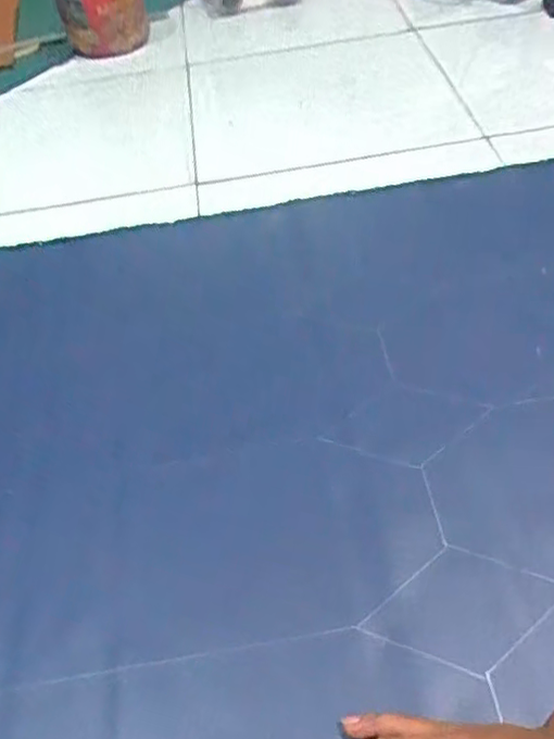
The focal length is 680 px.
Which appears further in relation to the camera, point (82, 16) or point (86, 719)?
point (82, 16)

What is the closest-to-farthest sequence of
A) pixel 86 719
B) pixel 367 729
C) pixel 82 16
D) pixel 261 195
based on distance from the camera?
pixel 367 729
pixel 86 719
pixel 261 195
pixel 82 16

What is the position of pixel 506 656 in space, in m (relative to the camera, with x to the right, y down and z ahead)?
(0.163, 0.203, 0.459)

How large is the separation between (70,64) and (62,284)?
548 millimetres

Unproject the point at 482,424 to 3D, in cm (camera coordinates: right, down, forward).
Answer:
(18.6, 4.9, 60.4)

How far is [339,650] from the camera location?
0.47m

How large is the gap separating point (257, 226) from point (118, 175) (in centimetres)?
49.3

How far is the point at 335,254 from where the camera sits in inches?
31.79

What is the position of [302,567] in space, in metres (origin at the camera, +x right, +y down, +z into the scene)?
(0.024, 0.182, 0.614)

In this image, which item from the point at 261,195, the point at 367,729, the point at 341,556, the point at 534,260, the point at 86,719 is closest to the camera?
the point at 367,729

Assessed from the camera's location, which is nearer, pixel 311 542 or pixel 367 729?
pixel 367 729

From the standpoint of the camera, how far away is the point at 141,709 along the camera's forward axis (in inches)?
18.45

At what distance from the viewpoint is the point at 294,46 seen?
120.9cm

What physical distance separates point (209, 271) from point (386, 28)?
0.70 metres

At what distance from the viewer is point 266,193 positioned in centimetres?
101.1

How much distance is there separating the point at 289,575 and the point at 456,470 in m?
0.18

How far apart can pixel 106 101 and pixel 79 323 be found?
57.6 cm

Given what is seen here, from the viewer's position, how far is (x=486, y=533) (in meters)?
0.52

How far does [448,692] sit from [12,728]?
305mm

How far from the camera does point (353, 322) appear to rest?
2.439 ft

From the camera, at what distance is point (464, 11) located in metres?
1.25

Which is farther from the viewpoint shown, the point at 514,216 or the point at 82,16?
the point at 82,16

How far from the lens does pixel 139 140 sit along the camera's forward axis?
1206 mm
